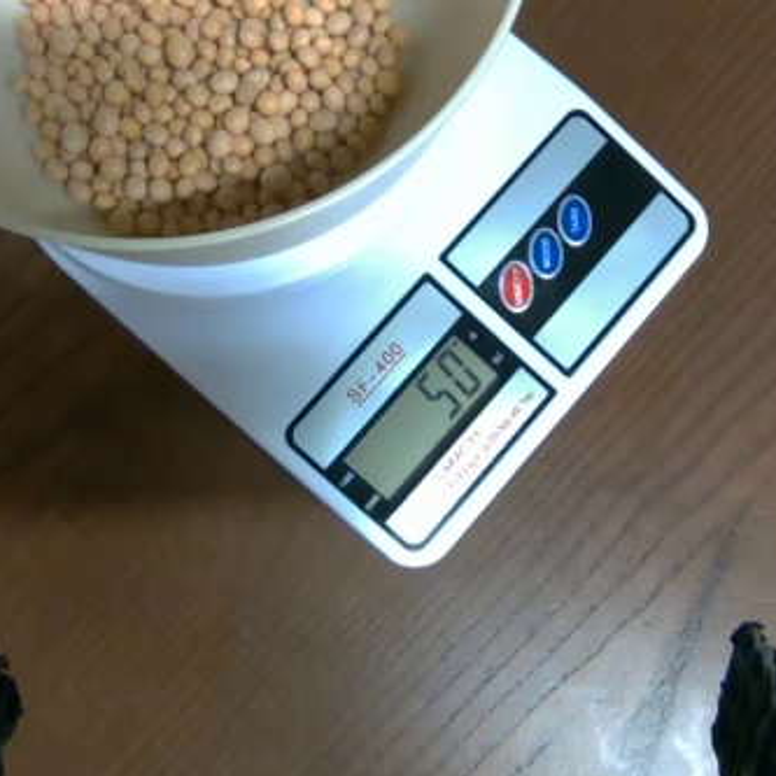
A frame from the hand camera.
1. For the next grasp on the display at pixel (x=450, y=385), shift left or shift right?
right
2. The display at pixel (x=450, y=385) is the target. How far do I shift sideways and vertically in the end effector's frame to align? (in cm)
2.5 centimeters right, then 2.3 centimeters down
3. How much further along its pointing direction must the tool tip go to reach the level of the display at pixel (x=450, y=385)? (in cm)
about 14.8 centimeters
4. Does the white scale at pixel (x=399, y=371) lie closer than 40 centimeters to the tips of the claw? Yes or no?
yes
